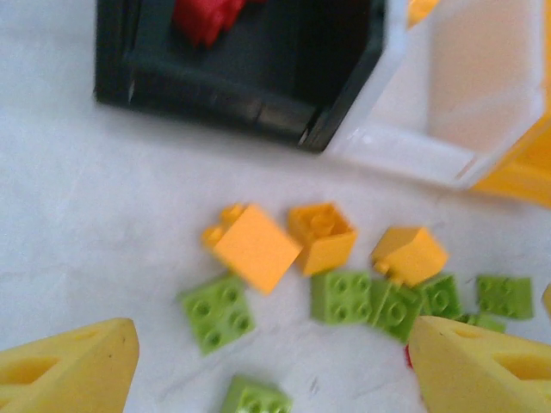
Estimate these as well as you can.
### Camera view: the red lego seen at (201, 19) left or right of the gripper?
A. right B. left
B

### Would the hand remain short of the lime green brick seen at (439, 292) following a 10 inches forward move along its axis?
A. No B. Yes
A

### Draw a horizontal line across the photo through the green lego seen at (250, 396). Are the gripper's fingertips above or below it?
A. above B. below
A

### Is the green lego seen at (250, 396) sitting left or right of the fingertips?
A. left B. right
A

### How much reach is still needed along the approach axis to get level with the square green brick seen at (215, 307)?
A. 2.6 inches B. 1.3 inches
A

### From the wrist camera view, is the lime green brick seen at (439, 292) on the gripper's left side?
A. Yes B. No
B

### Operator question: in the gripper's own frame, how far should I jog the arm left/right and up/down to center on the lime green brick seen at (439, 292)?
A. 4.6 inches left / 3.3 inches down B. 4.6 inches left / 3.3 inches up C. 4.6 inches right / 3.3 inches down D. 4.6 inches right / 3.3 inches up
C

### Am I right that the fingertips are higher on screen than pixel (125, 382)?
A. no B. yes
B

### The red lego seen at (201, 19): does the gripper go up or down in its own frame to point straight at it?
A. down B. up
B

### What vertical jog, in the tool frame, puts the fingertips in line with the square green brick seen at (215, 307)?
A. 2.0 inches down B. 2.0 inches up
A

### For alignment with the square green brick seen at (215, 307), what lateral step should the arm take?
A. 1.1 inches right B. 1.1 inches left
B

